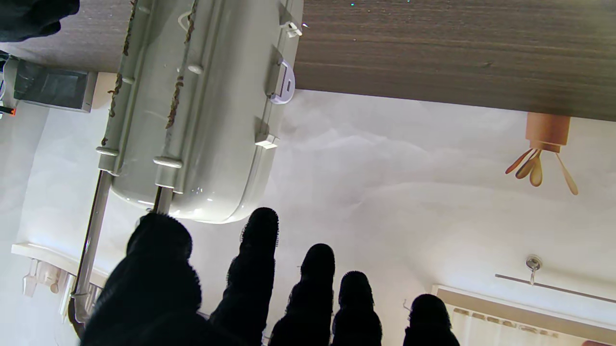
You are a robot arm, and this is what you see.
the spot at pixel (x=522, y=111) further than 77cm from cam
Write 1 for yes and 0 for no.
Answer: 0
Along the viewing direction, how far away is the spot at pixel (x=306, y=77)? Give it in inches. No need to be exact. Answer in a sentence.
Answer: In camera coordinates, the spot at pixel (x=306, y=77) has a depth of 21in.
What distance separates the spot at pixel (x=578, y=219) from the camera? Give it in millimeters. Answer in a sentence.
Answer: The spot at pixel (x=578, y=219) appears at a camera distance of 415mm.
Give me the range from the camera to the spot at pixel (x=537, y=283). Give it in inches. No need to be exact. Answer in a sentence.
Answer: In camera coordinates, the spot at pixel (x=537, y=283) has a depth of 16in.
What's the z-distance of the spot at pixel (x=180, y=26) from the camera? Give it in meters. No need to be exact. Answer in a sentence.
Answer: The distance between the lens and the spot at pixel (x=180, y=26) is 0.25m.
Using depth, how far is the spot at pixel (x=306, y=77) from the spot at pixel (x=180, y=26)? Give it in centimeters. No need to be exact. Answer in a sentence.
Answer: Going straight from the spot at pixel (x=306, y=77) to the spot at pixel (x=180, y=26) covers 30cm.
